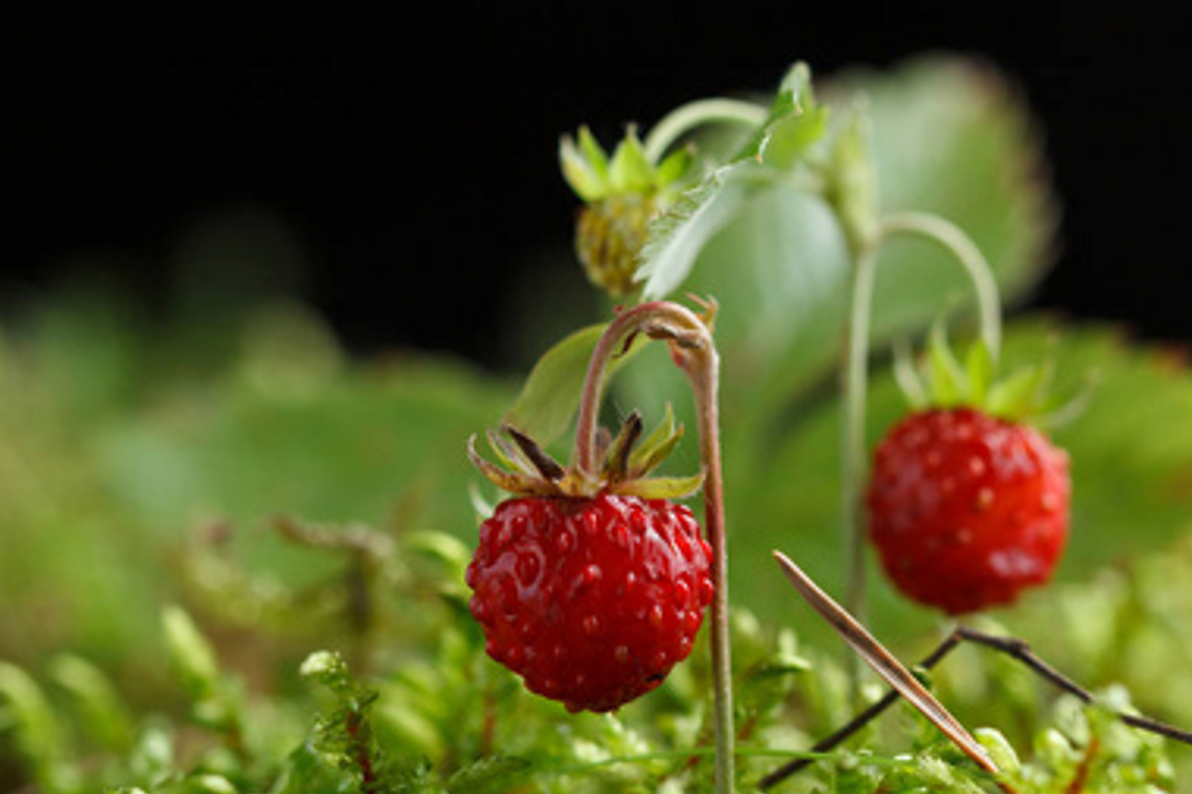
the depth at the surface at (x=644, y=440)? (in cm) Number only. 11.2
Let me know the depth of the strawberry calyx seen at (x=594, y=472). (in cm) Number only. 11.0
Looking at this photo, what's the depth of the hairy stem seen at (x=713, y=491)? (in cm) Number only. 10.8
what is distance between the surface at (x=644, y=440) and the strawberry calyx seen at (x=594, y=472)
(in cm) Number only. 0.4
